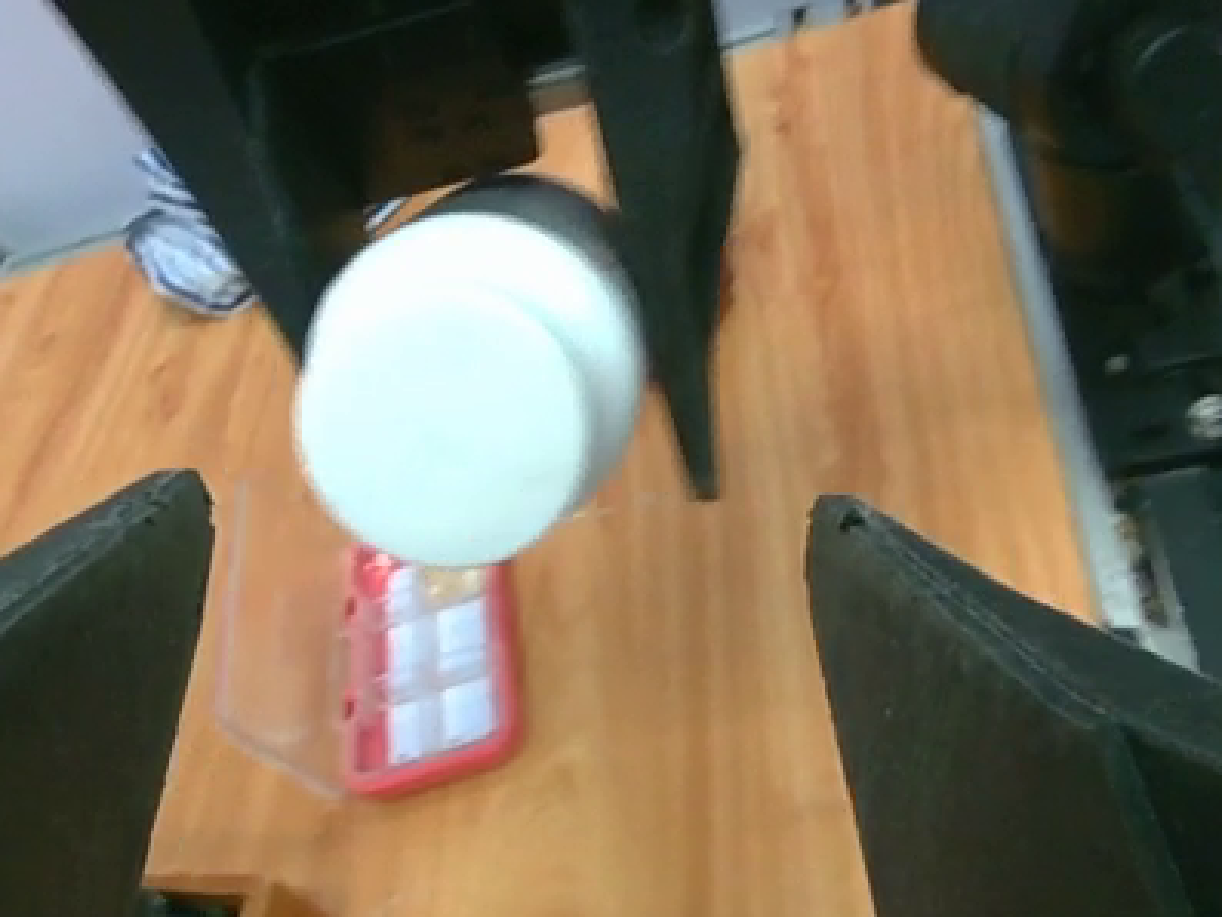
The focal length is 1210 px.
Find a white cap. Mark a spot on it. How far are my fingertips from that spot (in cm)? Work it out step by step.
Where the fingertips would meet: at (487, 505), depth ≈ 14.9 cm
White cap: at (469, 392), depth ≈ 15.3 cm
Forward = object depth - fingertip depth = 15.3 - 14.9 = 0.4 cm
Right of the fingertips ≈ -0.2 cm
Down from the fingertips ≈ -1.4 cm
Straight-line distance = √(forward² + right² + down²) = √(0.4² + (-0.2)² + (-1.4)²) = 1.5 cm
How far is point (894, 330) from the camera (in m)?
0.47
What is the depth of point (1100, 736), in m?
0.07
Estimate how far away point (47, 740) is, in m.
0.10
